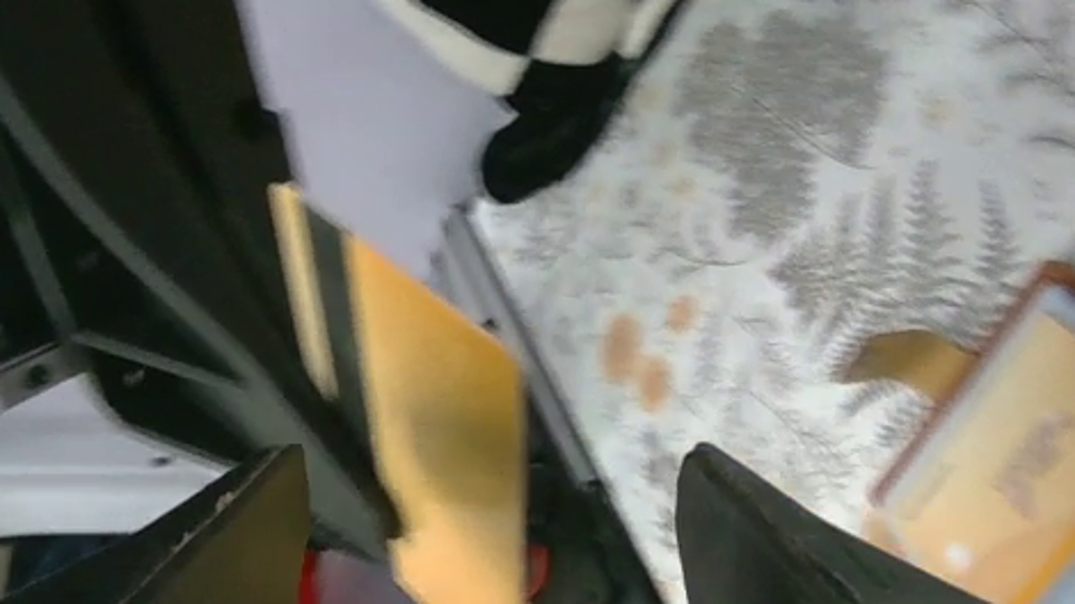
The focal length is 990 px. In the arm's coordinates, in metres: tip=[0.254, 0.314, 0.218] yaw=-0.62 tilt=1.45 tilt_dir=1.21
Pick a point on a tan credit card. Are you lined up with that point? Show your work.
Tan credit card: pixel (408, 364)
Where the gripper would land if it went straight down: (489, 457)
Gap right in the picture ≈ -0.005 m
Gap up in the picture ≈ 0.015 m
Picture right, in the arm's axes = (cos(yaw), sin(yaw)) = (cos(-0.62), sin(-0.62)) = (0.814, -0.581)
Picture up, in the arm's axes = (-sin(yaw), cos(yaw)) = (0.581, 0.814)
Move = gap right × picture right + gap up × picture up = -0.005 × (0.814, -0.581) + 0.015 × (0.581, 0.814) = (0.005, 0.015) m
New position = tip + move = (0.254, 0.314) + (0.005, 0.015) = (0.259, 0.329) m
Length of the move = √(0.005² + 0.015²) = 0.016 m
Lined up (within 0.02 m)? 0.016 < 0.02, so yes
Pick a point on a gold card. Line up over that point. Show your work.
Gold card: pixel (1060, 438)
Where the gripper would land if it went straight down: (489, 457)
Gap right in the picture ≈ -0.042 m, after correcting for the viewing angle (in raw pixels, the point is right of the landing spot)
Gap up in the picture ≈ 0.042 m
Picture right, in the arm's axes = (cos(yaw), sin(yaw)) = (cos(-0.62), sin(-0.62)) = (0.814, -0.581)
Picture up, in the arm's axes = (-sin(yaw), cos(yaw)) = (0.581, 0.814)
Move = gap right × picture right + gap up × picture up = -0.042 × (0.814, -0.581) + 0.042 × (0.581, 0.814) = (-0.010, 0.059) m
New position = tip + move = (0.254, 0.314) + (-0.010, 0.059) = (0.244, 0.373) m
Length of the move = √((-0.010)² + 0.059²) = 0.060 m
Lined up before the move (within 0.02 m)? 0.060 ≥ 0.02, so no
